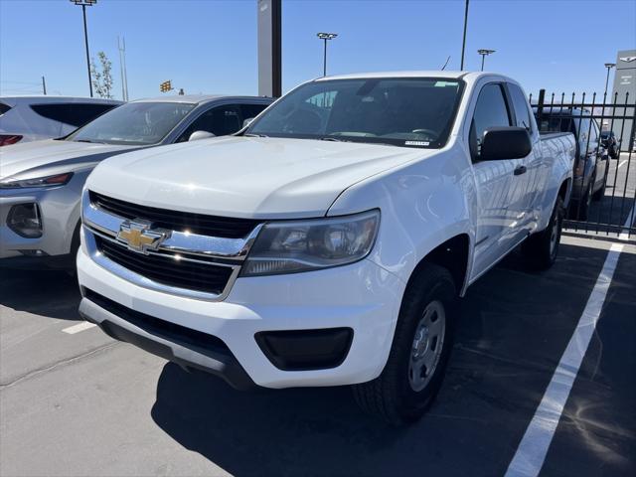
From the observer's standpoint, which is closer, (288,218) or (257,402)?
(288,218)

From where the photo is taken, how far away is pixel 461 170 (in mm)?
2854

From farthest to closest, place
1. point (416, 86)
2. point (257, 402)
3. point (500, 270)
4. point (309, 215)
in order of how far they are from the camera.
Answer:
point (500, 270) > point (416, 86) > point (257, 402) > point (309, 215)

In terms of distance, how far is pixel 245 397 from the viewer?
117 inches

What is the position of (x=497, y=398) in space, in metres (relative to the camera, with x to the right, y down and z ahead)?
(1.04, 0.93, 2.99)

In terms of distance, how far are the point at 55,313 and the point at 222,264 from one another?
9.14 ft

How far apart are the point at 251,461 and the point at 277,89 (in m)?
8.76

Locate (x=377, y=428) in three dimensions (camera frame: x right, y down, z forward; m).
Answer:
(0.31, 0.99, 2.69)

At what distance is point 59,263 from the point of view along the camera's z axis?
4.06 meters

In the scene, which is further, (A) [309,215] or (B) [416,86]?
(B) [416,86]

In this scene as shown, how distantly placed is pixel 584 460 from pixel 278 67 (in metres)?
9.18

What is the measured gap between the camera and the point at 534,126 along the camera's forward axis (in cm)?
465

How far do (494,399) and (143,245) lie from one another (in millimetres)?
2118

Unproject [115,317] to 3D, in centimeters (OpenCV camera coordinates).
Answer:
(-96, 37, 245)

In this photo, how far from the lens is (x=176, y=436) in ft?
8.57

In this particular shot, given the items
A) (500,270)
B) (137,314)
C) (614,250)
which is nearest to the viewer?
(137,314)

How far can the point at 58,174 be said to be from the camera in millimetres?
3998

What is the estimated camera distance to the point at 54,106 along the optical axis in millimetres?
7008

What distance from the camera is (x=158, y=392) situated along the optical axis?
9.92 ft

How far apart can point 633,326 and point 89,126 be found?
5466mm

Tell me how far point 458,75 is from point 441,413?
2.22m

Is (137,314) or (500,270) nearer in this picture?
(137,314)

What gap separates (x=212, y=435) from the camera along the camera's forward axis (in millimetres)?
2617
